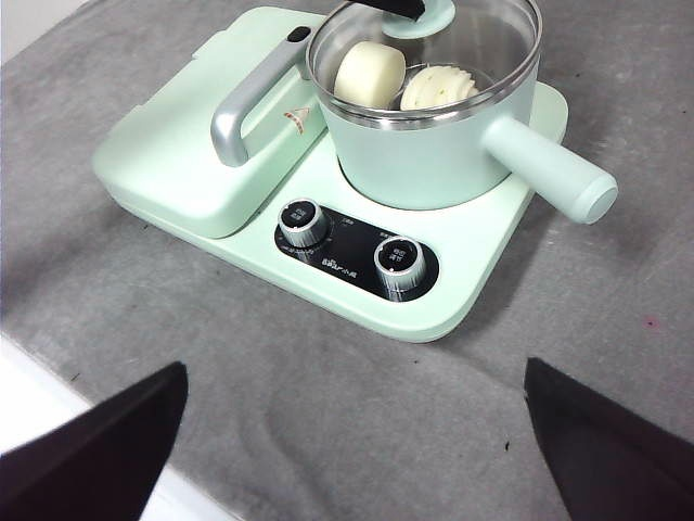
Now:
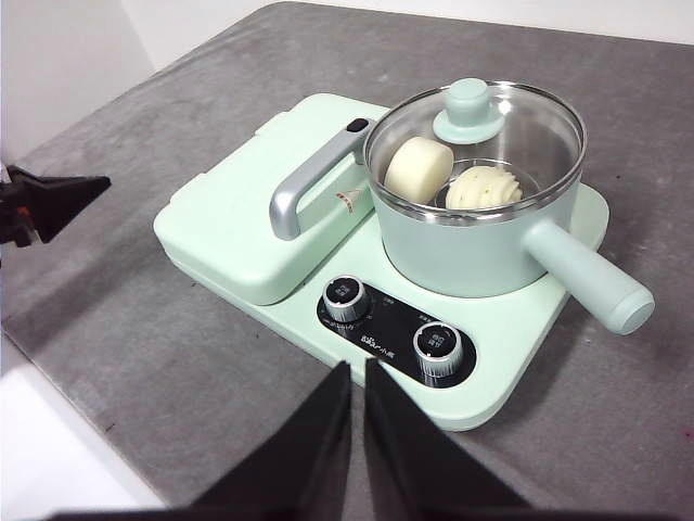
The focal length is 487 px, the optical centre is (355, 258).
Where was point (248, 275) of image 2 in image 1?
[196, 207]
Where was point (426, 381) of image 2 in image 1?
[390, 296]
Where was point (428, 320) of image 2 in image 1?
[389, 236]
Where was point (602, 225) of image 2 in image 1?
[562, 121]
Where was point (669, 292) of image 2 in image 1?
[630, 187]
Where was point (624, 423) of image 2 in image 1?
[588, 319]
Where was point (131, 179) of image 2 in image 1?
[68, 123]
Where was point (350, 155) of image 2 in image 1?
[295, 69]
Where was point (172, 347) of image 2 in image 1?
[131, 292]
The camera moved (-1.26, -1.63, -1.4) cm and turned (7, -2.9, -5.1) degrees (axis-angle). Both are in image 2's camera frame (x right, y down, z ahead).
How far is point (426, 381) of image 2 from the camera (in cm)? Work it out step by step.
In image 1: (390, 296)
Lens distortion: small
With the camera's turn undone = (390, 296) rotated by (-7, 2.9, 5.1) degrees = (409, 361)
Parallax in y = 361 − 381 = -20 px
Pixels from centre = 361 − 258 = 103 px
Depth = (focal length × move down − pixels from centre × move ahead) ÷ parallax = (487 × (-1.63) − 103 × (-1.4)) ÷ (-20) = (-793.81 − (-144.2)) ÷ (-20) = -649.61 ÷ (-20) = 32.5 cm
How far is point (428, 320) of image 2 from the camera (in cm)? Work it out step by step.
In image 1: (389, 236)
Lens distortion: small
With the camera's turn undone = (389, 236) rotated by (-7, 2.9, 5.1) degrees = (413, 300)
Parallax in y = 300 − 320 = -20 px
Pixels from centre = 300 − 258 = 42 px
Depth = (focal length × move down − pixels from centre × move ahead) ÷ parallax = (487 × (-1.63) − 42 × (-1.4)) ÷ (-20) = (-793.81 − (-58.8)) ÷ (-20) = -735.01 ÷ (-20) = 36.8 cm
